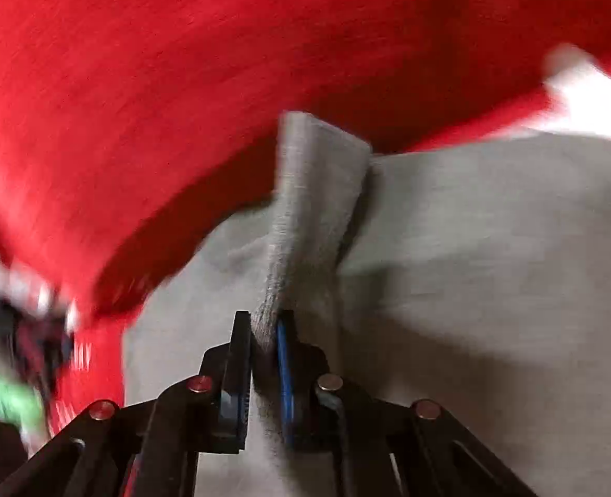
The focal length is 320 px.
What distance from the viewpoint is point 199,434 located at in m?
0.06

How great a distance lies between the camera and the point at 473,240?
12.9cm

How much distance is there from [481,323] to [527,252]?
0.04m

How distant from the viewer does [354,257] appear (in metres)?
0.15

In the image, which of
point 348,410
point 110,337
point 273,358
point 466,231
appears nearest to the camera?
point 348,410

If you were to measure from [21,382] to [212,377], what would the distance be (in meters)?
0.84

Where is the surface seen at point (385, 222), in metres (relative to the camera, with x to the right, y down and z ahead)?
(0.040, -0.012, 0.154)

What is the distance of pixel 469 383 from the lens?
0.11 m

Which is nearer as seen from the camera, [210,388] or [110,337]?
[210,388]

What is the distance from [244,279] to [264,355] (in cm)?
12.2

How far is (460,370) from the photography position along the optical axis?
0.386 ft

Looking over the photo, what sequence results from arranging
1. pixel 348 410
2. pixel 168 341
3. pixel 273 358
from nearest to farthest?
1. pixel 348 410
2. pixel 273 358
3. pixel 168 341

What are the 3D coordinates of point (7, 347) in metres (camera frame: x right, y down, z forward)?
(-0.638, 0.229, 0.446)

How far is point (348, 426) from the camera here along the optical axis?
0.06 m

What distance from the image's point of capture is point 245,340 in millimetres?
97

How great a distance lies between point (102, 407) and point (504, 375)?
0.14 meters

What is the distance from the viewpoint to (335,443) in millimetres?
64

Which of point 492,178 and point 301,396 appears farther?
point 492,178

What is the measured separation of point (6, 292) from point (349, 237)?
578 mm

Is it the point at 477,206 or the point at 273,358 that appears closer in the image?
the point at 273,358

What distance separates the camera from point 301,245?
0.414 ft

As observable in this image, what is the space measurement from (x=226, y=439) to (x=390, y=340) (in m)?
0.10

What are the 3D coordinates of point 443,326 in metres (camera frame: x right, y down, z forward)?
(0.061, 0.034, 0.127)
